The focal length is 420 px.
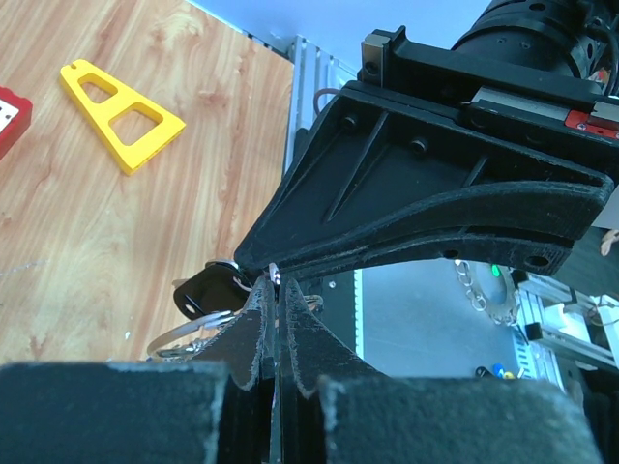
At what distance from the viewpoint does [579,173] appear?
0.132m

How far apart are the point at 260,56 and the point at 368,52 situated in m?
0.525

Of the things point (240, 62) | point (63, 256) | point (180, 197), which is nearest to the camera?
point (63, 256)

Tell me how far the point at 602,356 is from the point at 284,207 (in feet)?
3.004

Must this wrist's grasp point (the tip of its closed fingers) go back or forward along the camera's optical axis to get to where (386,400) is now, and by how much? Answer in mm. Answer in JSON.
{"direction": "back", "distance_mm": 115}

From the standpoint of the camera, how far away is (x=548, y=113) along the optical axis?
13.7 cm

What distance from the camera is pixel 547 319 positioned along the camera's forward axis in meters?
0.803

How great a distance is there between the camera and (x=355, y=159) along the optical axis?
0.166 m

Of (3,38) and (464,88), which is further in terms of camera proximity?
(3,38)

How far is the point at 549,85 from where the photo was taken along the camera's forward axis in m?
0.139

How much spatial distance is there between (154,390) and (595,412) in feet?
3.711

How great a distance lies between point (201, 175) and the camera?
18.87 inches

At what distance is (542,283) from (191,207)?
675 millimetres

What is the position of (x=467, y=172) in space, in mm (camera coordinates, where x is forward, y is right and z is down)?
(154, 56, -21)

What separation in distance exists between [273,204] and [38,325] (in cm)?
27.6

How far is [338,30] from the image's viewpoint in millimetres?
712

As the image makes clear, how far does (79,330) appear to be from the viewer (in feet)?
1.113

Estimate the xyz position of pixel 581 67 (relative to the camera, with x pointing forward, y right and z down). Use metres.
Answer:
(0.170, 0.106, -0.065)

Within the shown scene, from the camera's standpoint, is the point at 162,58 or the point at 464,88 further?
the point at 162,58

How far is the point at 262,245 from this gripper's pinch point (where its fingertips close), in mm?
17

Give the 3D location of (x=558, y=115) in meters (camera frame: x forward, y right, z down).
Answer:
(0.136, 0.078, -0.037)

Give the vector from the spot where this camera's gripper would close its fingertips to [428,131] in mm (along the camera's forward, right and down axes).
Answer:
(4, 54, -55)

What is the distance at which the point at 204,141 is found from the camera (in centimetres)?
50.2

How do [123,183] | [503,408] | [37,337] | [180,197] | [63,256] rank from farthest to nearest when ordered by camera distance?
[180,197] > [123,183] > [63,256] > [37,337] > [503,408]

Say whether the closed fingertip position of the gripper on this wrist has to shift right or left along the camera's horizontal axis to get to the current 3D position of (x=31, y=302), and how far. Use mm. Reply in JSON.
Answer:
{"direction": "left", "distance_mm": 217}

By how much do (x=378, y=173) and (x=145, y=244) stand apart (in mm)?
310

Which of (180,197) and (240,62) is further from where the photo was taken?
(240,62)
